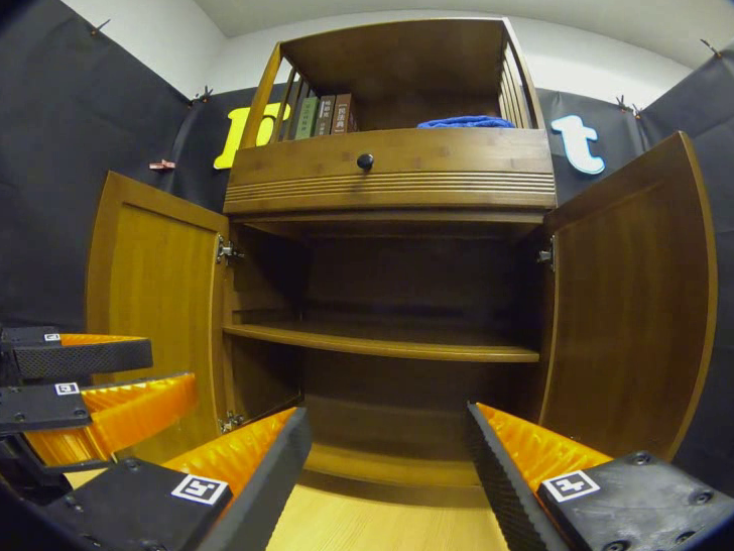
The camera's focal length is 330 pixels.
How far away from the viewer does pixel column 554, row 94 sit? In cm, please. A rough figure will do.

About 100 centimeters.

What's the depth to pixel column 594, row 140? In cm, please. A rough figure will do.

Its depth is about 93 centimeters.

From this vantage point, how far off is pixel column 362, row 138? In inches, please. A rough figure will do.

19 inches from the camera.

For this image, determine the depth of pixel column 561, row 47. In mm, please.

Close to 1076 millimeters.

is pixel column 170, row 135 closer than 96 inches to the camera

Yes

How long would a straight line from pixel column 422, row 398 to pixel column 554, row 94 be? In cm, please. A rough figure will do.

Best guess: 141 centimeters.

